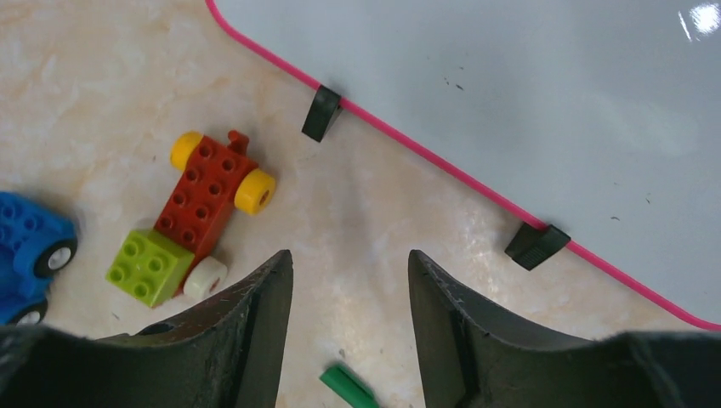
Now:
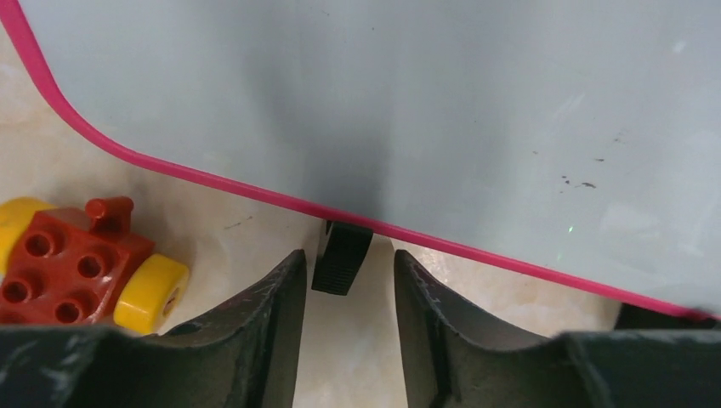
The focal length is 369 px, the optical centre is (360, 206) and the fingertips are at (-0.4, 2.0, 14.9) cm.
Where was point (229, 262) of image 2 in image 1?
[298, 182]
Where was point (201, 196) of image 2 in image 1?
[287, 139]
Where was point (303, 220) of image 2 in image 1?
[345, 161]
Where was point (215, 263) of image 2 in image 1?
[291, 182]
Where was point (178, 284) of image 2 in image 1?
[269, 188]
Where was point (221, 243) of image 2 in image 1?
[295, 169]
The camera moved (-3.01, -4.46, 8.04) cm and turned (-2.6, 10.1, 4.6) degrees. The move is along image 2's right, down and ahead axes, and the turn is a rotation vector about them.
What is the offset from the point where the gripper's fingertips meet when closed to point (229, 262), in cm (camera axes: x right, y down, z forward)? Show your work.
In image 1: (298, 182)
Lens distortion: small
With the camera's turn undone = (298, 182) rotated by (2.6, -10.1, -4.6) degrees = (225, 172)
Parallax in y = 172 - 262 = -90 px
Pixels from centre = 172 - 206 = -34 px
Depth = (focal length · move down - pixels from centre · move ahead) / parallax = (369 · (-4.46) - (-34) · 8.04) / (-90) = (-1645.74 - (-273.36)) / (-90) = -1372.38 / (-90) = 15.2 cm
Right of the camera = (x - centre x) · depth / focal length = (229 - 360) · 15.2 / 369 = -5.4 cm
Down from the camera = (y - centre y) · depth / focal length = (262 - 206) · 15.2 / 369 = 2.3 cm
From the fingertips = (right, down, depth) - fingertips = (-5.4, 2.3, 15.2) - (-0.4, 2.0, 14.9) = (-5.0, 0.3, 0.3) cm
Between the fingers? no
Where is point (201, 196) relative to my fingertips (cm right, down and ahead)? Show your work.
In image 1: (287, 139)
Lens distortion: small
With the camera's turn undone = (287, 139) rotated by (2.6, -10.1, -4.6) degrees = (209, 127)
Parallax in y = 127 - 196 = -69 px
Pixels from centre = 127 - 206 = -79 px
Depth = (focal length · move down - pixels from centre · move ahead) / parallax = (369 · (-4.46) - (-79) · 8.04) / (-69) = (-1645.74 - (-635.16)) / (-69) = -1010.58 / (-69) = 14.6 cm
Right of the camera = (x - centre x) · depth / focal length = (201 - 360) · 14.6 / 369 = -6.3 cm
Down from the camera = (y - centre y) · depth / focal length = (196 - 206) · 14.6 / 369 = -0.4 cm
From the fingertips = (right, down, depth) - fingertips = (-6.3, -0.4, 14.6) - (-0.4, 2.0, 14.9) = (-5.9, -2.4, -0.3) cm
Between the fingers? no
